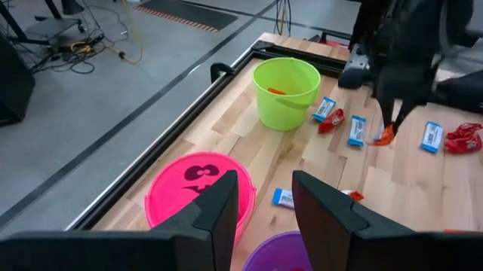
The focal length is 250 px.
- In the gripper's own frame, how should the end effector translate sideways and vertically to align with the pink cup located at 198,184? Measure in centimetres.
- The sideways and vertical offset from the gripper's axis to the pink cup located at 198,184 is 9.1cm to the left and 16.8cm down.
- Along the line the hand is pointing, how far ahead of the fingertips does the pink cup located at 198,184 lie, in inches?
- That'd be 10.9in.
